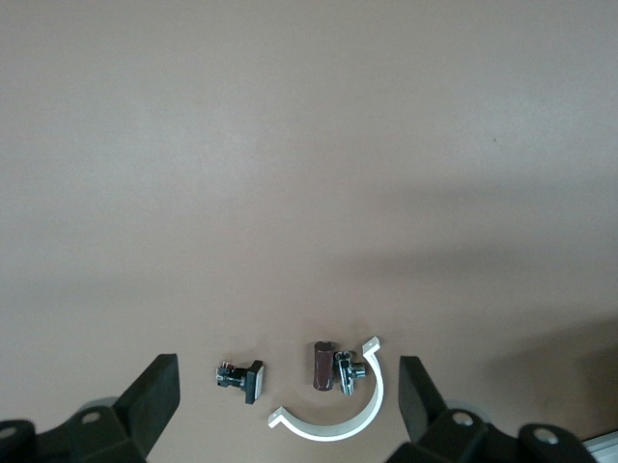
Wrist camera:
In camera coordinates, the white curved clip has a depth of 53.6 cm.
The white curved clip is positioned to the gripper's right.
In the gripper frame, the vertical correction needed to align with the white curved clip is 25.5 cm down.
